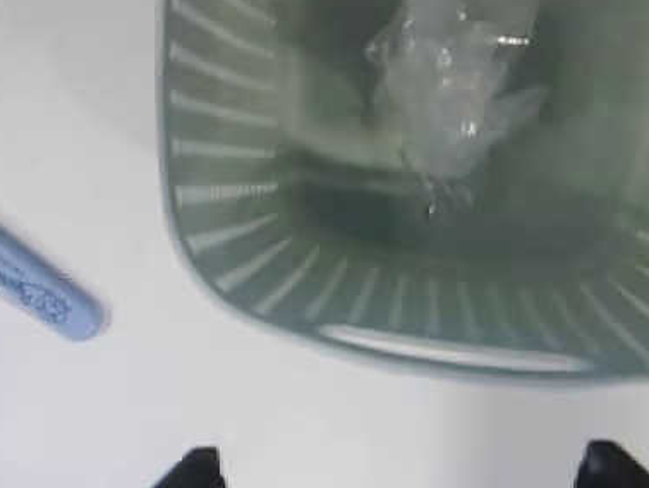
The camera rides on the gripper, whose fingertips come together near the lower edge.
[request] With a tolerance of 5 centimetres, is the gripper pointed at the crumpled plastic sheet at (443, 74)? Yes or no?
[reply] Yes
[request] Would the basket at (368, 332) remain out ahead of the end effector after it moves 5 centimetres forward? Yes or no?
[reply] Yes
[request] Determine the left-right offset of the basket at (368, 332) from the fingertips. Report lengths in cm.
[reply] 0.6 left
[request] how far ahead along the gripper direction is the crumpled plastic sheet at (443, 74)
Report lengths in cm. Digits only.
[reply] 18.4
